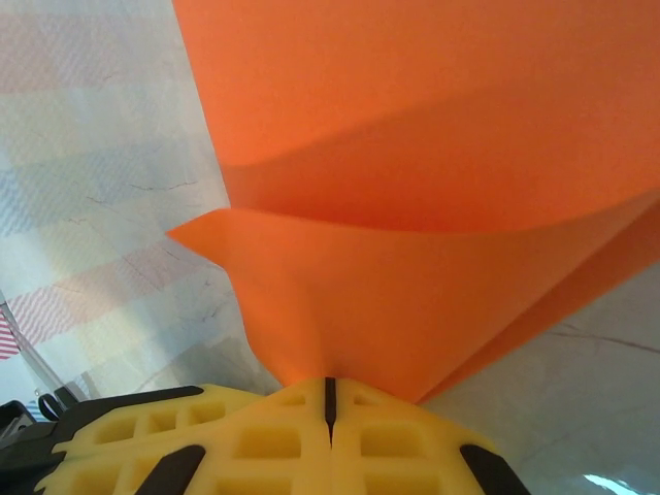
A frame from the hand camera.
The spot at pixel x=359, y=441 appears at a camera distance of 66 mm.
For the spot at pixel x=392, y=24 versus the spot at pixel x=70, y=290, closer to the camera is the spot at pixel x=392, y=24.
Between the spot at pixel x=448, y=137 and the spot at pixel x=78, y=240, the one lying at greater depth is the spot at pixel x=78, y=240.
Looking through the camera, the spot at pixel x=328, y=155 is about 78 mm away.
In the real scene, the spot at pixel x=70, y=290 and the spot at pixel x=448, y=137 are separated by 267 mm, point to point.
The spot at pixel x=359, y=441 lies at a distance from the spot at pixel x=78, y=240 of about 193 mm.
